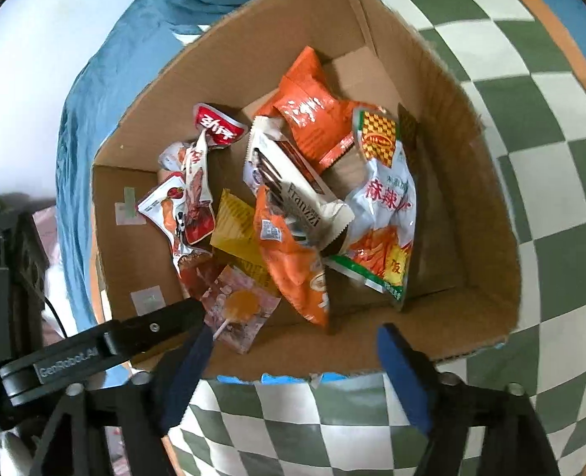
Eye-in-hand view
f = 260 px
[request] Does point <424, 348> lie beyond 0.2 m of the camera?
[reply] no
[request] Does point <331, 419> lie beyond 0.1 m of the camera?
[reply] yes
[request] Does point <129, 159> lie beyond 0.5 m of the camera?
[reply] no
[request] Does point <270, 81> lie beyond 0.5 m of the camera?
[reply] no
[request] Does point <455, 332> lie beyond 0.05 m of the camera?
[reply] yes
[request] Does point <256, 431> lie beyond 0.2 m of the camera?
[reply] yes
